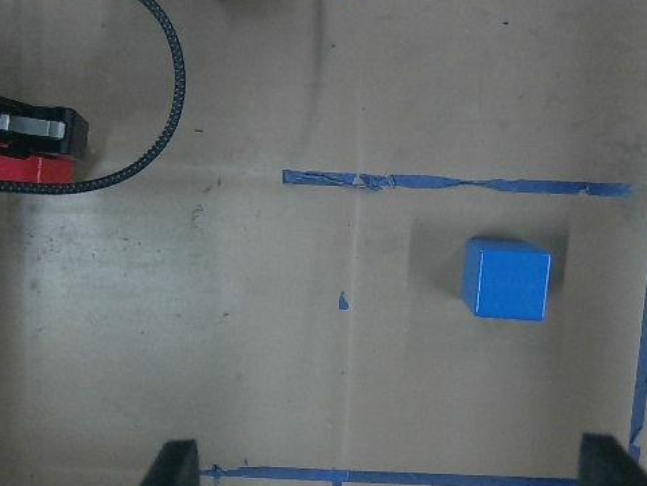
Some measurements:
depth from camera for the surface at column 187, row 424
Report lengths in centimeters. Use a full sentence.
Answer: The distance between the lens and the surface at column 187, row 424 is 51.0 centimeters.
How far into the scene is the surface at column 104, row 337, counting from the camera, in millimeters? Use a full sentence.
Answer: In camera coordinates, the surface at column 104, row 337 has a depth of 501 millimeters.
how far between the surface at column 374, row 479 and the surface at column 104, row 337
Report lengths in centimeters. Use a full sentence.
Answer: The actual distance between the surface at column 374, row 479 and the surface at column 104, row 337 is close to 24.5 centimeters.
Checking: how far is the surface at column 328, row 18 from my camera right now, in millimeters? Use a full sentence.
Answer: The depth of the surface at column 328, row 18 is 458 millimeters.
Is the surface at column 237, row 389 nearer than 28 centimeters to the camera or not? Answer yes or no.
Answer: no
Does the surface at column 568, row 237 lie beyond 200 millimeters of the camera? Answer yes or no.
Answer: yes
